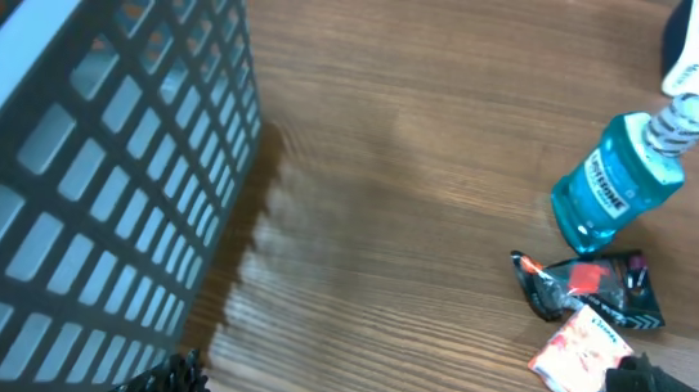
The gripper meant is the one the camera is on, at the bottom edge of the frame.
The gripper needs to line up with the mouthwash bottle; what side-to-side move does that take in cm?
16.9 centimeters to the right, more or less.
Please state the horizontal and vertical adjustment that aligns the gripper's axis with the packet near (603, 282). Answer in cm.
Go 18.0 centimeters to the right and 13.4 centimeters down.
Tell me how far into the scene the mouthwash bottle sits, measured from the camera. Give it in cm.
Around 31.4 centimeters.
